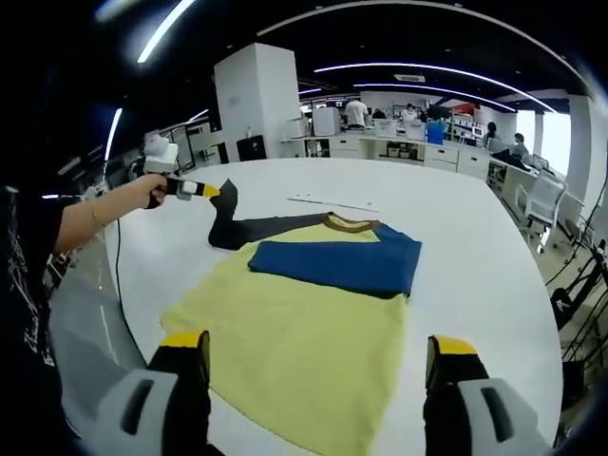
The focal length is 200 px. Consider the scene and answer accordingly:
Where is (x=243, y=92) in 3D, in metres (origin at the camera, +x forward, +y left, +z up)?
(2.225, 1.055, 2.255)

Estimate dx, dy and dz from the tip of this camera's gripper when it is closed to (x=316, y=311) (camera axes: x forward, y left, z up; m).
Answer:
(0.145, 0.008, -0.041)

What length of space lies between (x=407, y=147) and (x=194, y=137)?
20.174 feet

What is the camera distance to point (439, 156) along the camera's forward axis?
5.635ft

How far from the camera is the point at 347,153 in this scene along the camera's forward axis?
7.375 feet

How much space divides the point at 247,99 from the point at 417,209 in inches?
117.85

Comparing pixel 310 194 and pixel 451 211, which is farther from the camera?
pixel 310 194

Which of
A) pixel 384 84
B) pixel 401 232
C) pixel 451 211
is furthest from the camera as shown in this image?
pixel 384 84

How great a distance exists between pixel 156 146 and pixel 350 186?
59.0 centimetres

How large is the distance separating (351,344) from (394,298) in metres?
0.094

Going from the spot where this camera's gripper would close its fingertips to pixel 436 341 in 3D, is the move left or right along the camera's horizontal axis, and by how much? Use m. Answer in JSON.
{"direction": "right", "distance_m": 0.054}

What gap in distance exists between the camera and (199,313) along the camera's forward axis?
27.8cm

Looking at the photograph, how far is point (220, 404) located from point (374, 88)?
752.5 centimetres

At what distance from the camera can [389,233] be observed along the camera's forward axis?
1.329 ft

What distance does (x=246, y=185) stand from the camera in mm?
826

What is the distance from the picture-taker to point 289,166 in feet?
3.365

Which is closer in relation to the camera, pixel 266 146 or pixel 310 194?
pixel 310 194

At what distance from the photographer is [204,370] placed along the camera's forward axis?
72mm

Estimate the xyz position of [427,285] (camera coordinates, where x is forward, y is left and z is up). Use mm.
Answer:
(282, -184, -68)

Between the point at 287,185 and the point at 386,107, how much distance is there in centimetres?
662.6

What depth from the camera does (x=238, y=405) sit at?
0.162m

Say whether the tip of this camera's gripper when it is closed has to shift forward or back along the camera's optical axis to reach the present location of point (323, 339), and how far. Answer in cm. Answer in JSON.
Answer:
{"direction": "forward", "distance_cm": 10.6}

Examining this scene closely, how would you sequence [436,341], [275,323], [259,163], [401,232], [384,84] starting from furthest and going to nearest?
[384,84]
[259,163]
[401,232]
[275,323]
[436,341]

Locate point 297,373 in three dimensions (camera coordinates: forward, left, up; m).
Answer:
(0.197, 0.019, -0.152)

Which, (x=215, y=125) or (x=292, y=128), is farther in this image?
(x=215, y=125)

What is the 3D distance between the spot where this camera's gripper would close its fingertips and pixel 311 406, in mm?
125

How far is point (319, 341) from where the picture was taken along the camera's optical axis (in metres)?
0.232
